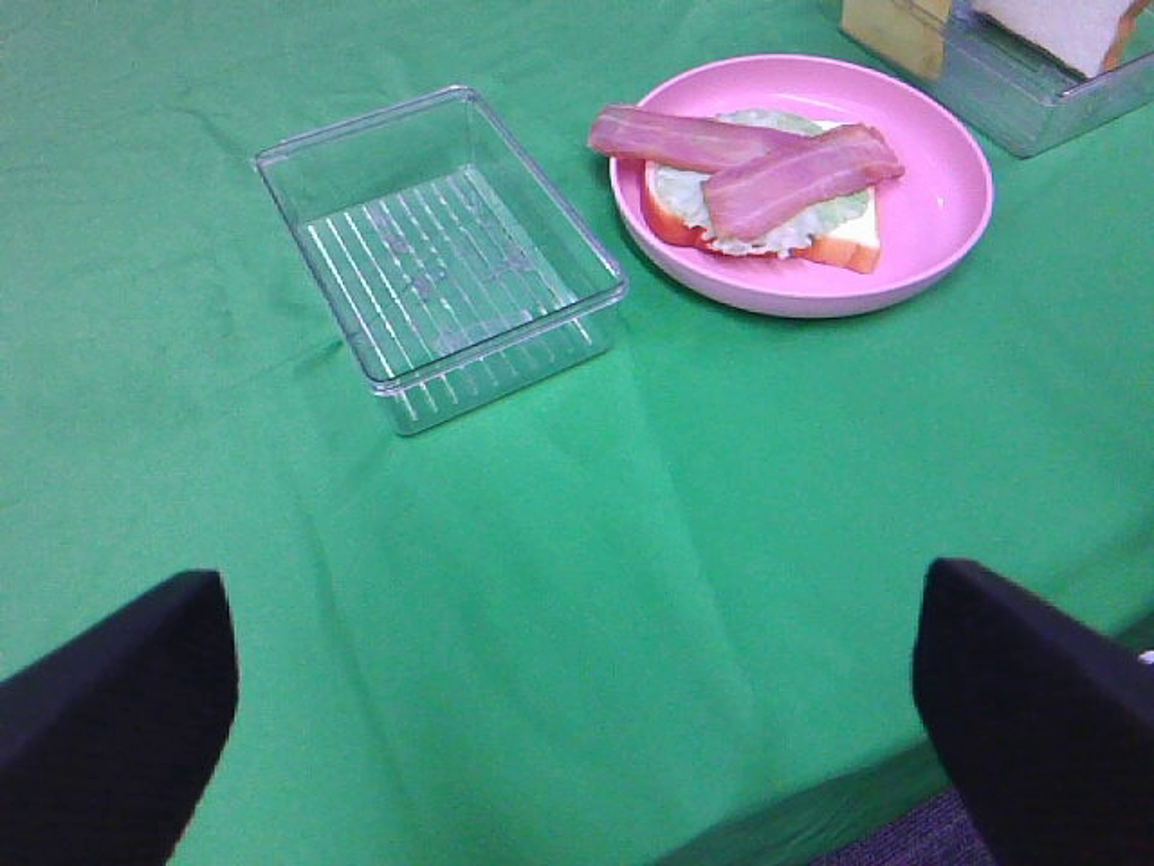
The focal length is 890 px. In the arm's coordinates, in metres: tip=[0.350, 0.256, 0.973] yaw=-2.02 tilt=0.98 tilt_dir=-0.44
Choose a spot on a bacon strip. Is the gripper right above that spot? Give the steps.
Bacon strip: at (751, 197)
Spot straight below the gripper: below the picture
Offset right in the picture ~ 0.097 m
Offset up in the picture ~ 0.317 m
Picture right, in the arm's axes = (cos(yaw), sin(yaw)) = (cos(-2.02), sin(-2.02)) = (-0.434, -0.901)
Picture up, in the arm's axes = (-sin(yaw), cos(yaw)) = (0.901, -0.434)
Move = offset right * picture right + offset up * picture up = 0.097 * (-0.434, -0.901) + 0.317 * (0.901, -0.434) = (0.244, -0.225) m
Target = tip + move = (0.350, 0.256) + (0.244, -0.225) = (0.594, 0.031) m
Distance to move = sqrt(0.244**2 + (-0.225)**2) = 0.332 m
Lined up (within 0.02 m)? 0.332 >= 0.02, so no
